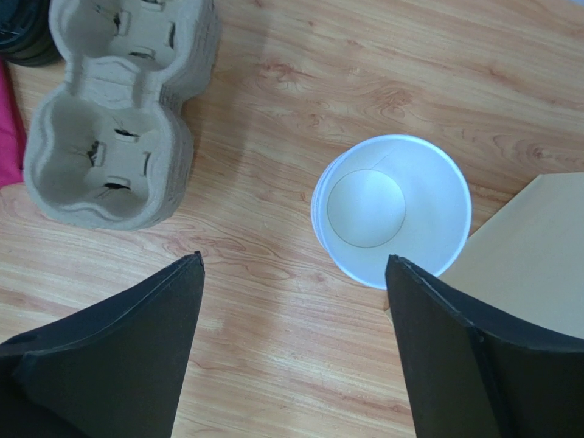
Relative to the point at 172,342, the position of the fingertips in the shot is higher.
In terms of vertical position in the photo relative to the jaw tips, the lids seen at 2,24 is further up.
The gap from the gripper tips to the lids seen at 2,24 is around 35.2 centimetres.
